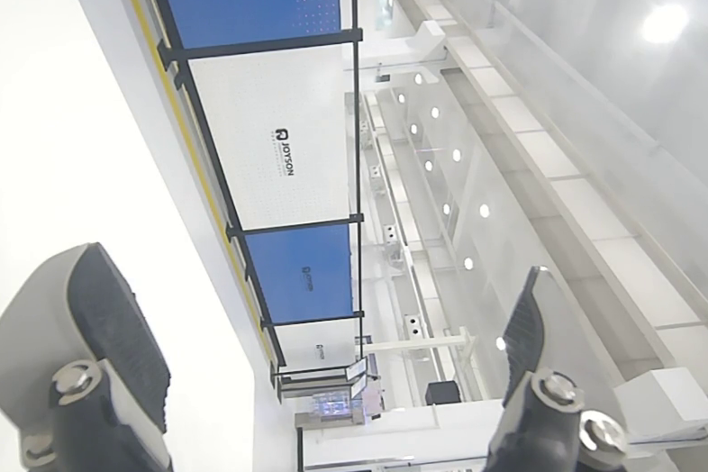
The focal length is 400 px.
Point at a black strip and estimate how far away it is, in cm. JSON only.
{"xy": [342, 37], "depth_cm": 174.8}
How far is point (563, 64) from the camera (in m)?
4.143
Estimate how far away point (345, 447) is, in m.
3.441
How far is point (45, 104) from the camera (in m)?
0.303
